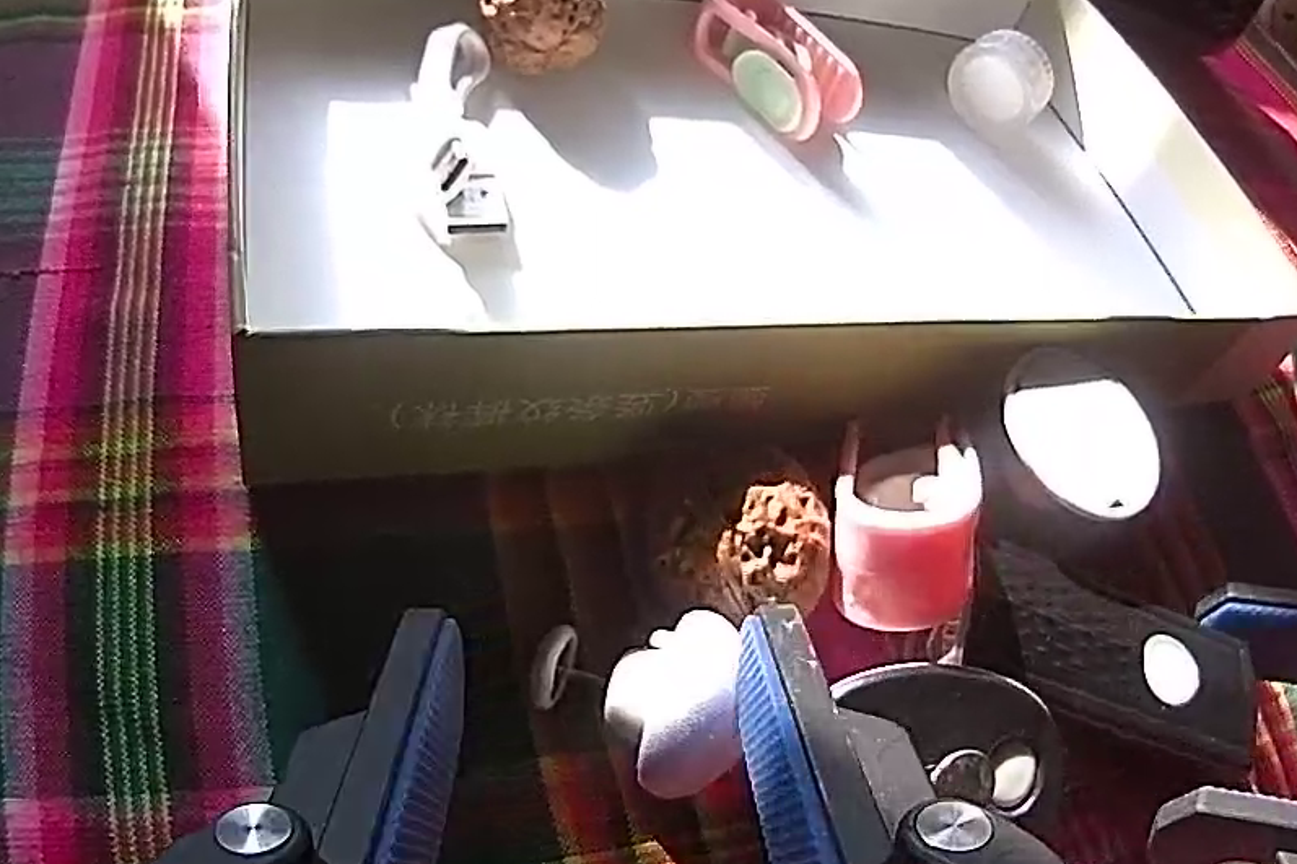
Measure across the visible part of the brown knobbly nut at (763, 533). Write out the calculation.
Physical size: about 2.6 cm
Opposite edges: (656, 545), (829, 526)
Apparent size = sqrt((829 - 656)^2 + (545 - 526)^2) = 174 px
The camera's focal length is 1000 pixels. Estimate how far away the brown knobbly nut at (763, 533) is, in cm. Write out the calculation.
Depth = focal length * physical size / apparent size = 1000 * 2.6 / 174 = 14.9 cm
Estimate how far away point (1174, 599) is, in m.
0.182
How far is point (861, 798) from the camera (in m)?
0.083
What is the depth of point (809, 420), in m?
0.166
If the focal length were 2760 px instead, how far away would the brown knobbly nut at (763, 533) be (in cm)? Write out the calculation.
Depth = focal length * physical size / apparent size = 2760 * 2.6 / 174 = 41.2 cm
